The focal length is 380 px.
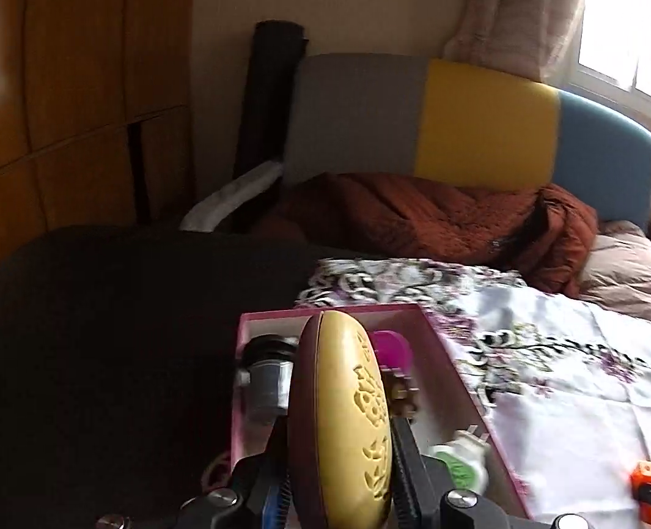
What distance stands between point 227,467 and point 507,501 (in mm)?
213

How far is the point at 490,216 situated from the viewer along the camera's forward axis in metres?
0.782

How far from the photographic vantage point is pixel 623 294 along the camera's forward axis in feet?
1.922

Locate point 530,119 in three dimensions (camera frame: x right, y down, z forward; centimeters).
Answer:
(55.8, -42.8, 88.5)

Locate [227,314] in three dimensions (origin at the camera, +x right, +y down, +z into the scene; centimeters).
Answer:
(-11.5, 5.7, 42.8)

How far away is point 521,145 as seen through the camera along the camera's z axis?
904 millimetres

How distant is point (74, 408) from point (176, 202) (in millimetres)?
1208

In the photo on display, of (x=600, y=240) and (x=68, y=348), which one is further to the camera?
(x=600, y=240)

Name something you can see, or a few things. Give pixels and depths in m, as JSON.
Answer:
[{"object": "grey jar", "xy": [268, 383], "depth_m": 0.276}, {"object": "dark round table", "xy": [74, 327], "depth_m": 0.397}, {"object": "colour-block headboard", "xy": [470, 124], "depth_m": 0.932}, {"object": "pink tray", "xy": [470, 411], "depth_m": 0.277}, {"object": "rust blanket", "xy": [430, 218], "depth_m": 0.803}, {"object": "magenta lid", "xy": [392, 348], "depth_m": 0.318}]

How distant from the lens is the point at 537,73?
2.918 ft

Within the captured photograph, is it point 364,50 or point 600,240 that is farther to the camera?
point 364,50

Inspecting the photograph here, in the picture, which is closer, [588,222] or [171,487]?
[171,487]

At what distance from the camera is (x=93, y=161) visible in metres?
0.930

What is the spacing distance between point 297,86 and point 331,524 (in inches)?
45.19

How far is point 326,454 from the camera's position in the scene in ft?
0.260

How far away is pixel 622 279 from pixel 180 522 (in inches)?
33.81

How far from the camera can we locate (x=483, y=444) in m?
0.234

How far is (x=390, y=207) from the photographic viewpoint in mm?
810
